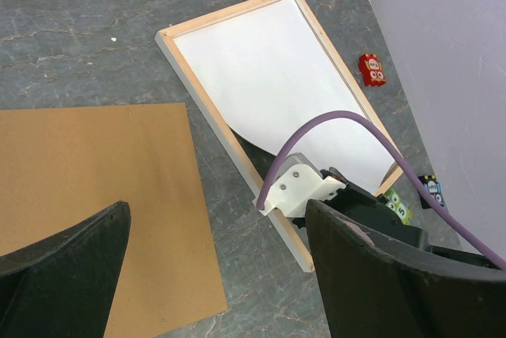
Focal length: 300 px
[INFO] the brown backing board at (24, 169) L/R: left
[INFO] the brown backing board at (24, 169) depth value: 359mm
